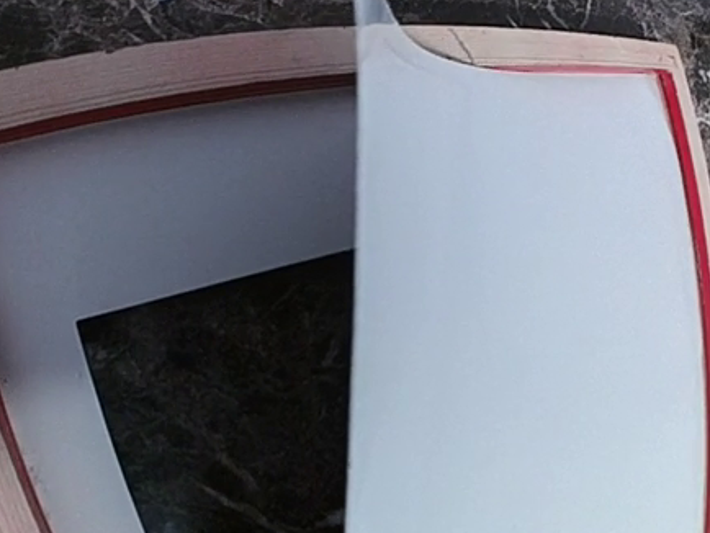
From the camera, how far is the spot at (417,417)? Maybe 7.2 inches.
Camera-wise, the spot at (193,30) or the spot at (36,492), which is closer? I'd say the spot at (36,492).
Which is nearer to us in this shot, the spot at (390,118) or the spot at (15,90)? The spot at (15,90) is in front.
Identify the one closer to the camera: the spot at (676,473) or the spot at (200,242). It looks like the spot at (200,242) is nearer.
